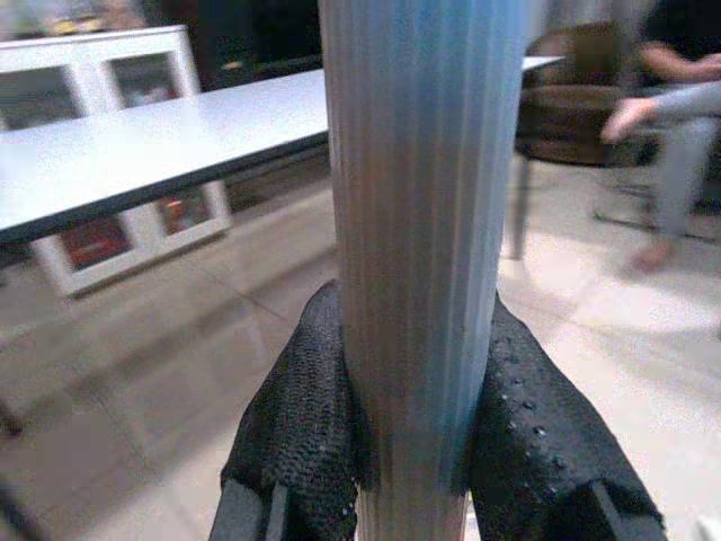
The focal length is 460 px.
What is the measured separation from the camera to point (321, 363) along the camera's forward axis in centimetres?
6.9

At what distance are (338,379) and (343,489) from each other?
1.5cm

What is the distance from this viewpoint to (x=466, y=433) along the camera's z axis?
6.7 centimetres

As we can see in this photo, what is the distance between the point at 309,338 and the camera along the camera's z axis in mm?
73

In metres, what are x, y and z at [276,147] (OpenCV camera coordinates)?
(-0.144, -0.199, 0.766)

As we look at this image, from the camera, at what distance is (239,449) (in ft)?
0.20

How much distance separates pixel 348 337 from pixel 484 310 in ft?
0.06

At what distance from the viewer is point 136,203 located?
64.0 centimetres

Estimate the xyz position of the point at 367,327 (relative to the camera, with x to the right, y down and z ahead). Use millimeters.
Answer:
(1, 8, 62)

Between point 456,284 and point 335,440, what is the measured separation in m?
0.03

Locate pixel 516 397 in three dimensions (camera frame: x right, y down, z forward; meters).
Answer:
(0.020, 0.017, 0.058)

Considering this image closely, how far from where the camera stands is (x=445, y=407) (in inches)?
2.55

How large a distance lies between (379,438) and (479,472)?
16mm

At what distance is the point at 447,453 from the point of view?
0.227 feet

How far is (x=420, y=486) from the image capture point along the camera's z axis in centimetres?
7.5

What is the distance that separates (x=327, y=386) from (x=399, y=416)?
1.1 cm

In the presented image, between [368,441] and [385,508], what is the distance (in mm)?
18

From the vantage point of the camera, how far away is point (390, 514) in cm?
8.1
